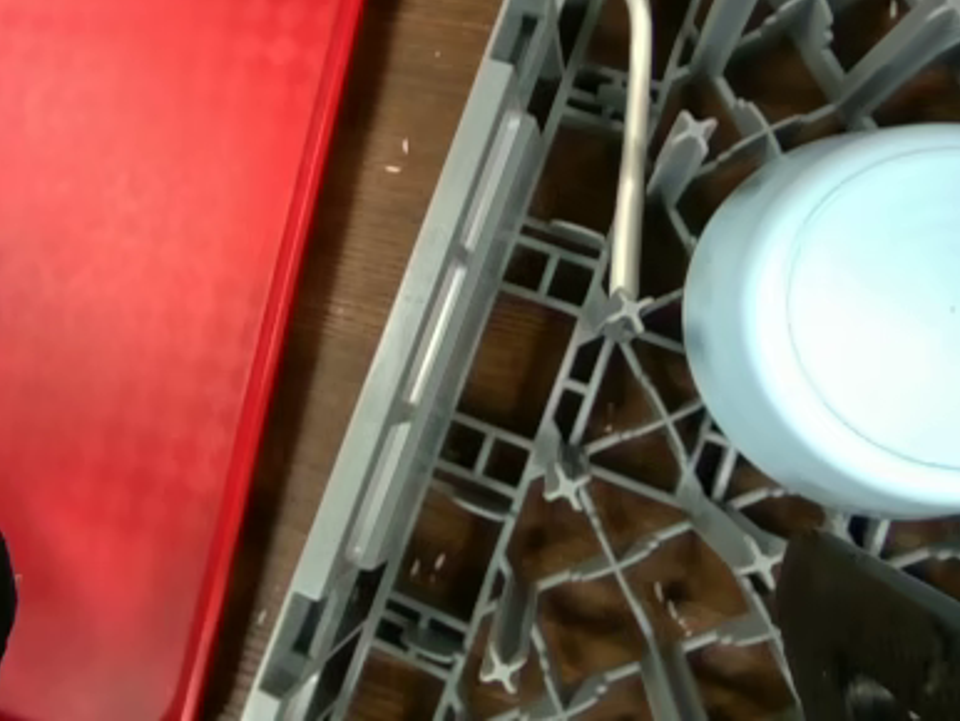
> The gripper needs to line up with the white bowl seen at <931, 294>; what side-to-side move does that take? Don't use digits.
fourteen centimetres to the right
> Along the gripper's forward direction, how far do the fingertips have left to the white bowl seen at <931, 294>? Don't use digits.
eleven centimetres
